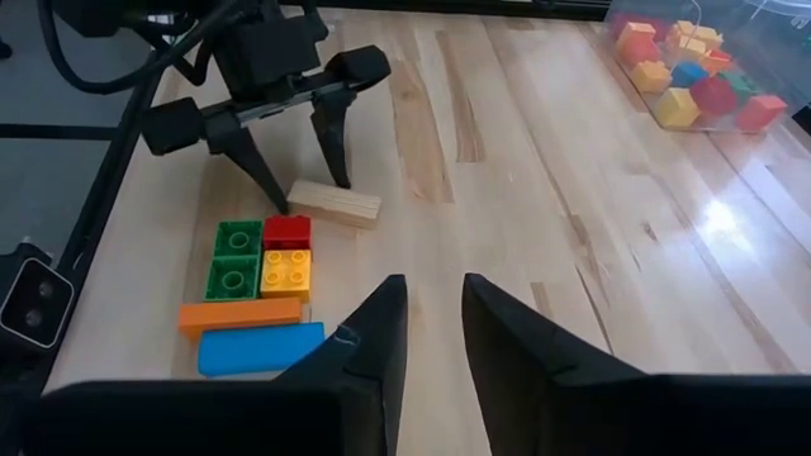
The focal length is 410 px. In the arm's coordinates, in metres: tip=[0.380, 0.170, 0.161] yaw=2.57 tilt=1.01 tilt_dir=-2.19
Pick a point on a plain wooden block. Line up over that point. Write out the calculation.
Plain wooden block: at (322, 202)
Where the gripper would land: (401, 430)
Error right in the picture: about -0.065 m
Error up in the picture: about 0.162 m
Picture right, in the arm's axes = (cos(yaw), sin(yaw)) = (cos(2.57), sin(2.57)) = (-0.841, 0.541)
Picture up, in the arm's axes = (-sin(yaw), cos(yaw)) = (-0.541, -0.841)
Move = error right * picture right + error up * picture up = -0.065 * (-0.841, 0.541) + 0.162 * (-0.541, -0.841) = (-0.033, -0.171) m
Goal = tip + move = (0.380, 0.170) + (-0.033, -0.171) = (0.347, -0.001) m
Distance to move = sqrt((-0.033)^2 + (-0.171)^2) = 0.174 m
Lined up before moving (within 0.02 m)? 0.174 >= 0.02, so no
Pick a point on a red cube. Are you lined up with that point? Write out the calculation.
Red cube: at (285, 233)
Where the gripper would land: (401, 430)
Error right in the picture: about -0.083 m
Error up in the picture: about 0.116 m
Picture right, in the arm's axes = (cos(yaw), sin(yaw)) = (cos(2.57), sin(2.57)) = (-0.841, 0.541)
Picture up, in the arm's axes = (-sin(yaw), cos(yaw)) = (-0.541, -0.841)
Move = error right * picture right + error up * picture up = -0.083 * (-0.841, 0.541) + 0.116 * (-0.541, -0.841) = (0.007, -0.142) m
Goal = tip + move = (0.380, 0.170) + (0.007, -0.142) = (0.387, 0.028) m
Distance to move = sqrt(0.007^2 + (-0.142)^2) = 0.142 m
Lined up (within 0.02 m)? 0.142 >= 0.02, so no
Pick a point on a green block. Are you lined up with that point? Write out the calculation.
Green block: at (232, 285)
Where the gripper would land: (401, 430)
Error right in the picture: about -0.115 m
Error up in the picture: about 0.083 m
Picture right, in the arm's axes = (cos(yaw), sin(yaw)) = (cos(2.57), sin(2.57)) = (-0.841, 0.541)
Picture up, in the arm's axes = (-sin(yaw), cos(yaw)) = (-0.541, -0.841)
Move = error right * picture right + error up * picture up = -0.115 * (-0.841, 0.541) + 0.083 * (-0.541, -0.841) = (0.052, -0.132) m
Goal = tip + move = (0.380, 0.170) + (0.052, -0.132) = (0.432, 0.038) m
Distance to move = sqrt(0.052^2 + (-0.132)^2) = 0.142 m
Lined up (within 0.02 m)? 0.142 >= 0.02, so no
